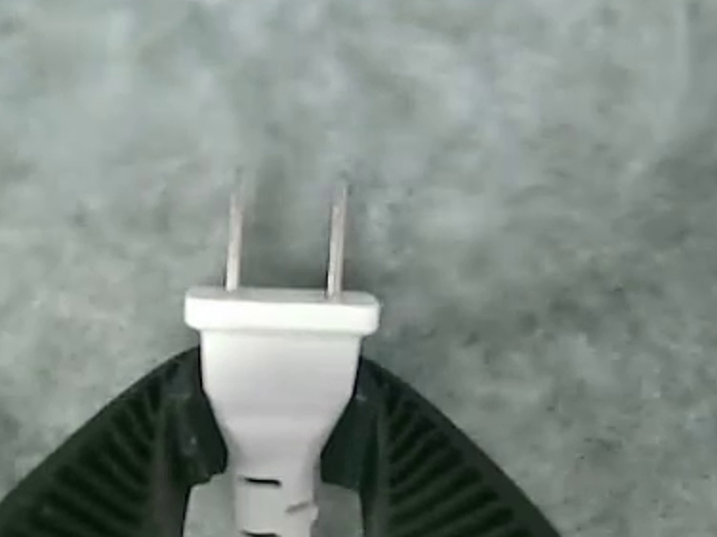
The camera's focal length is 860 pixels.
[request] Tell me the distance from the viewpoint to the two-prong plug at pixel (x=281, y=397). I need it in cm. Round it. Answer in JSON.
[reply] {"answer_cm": 11}
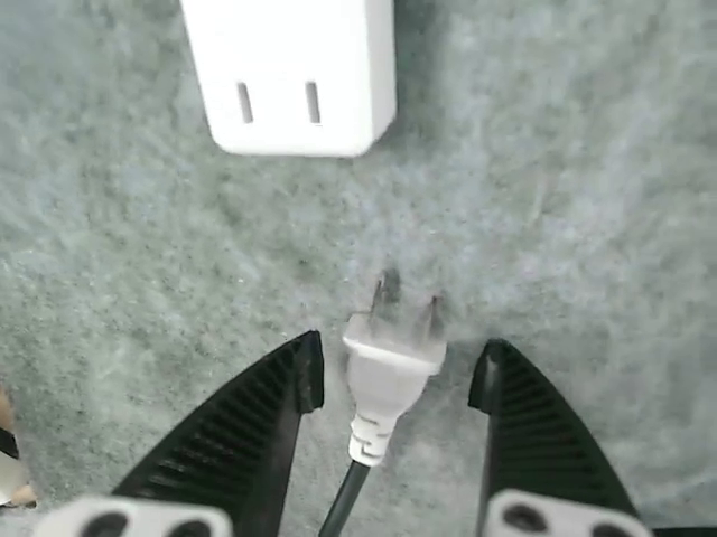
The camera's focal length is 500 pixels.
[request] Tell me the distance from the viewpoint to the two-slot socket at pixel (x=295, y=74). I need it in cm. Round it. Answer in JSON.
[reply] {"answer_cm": 8}
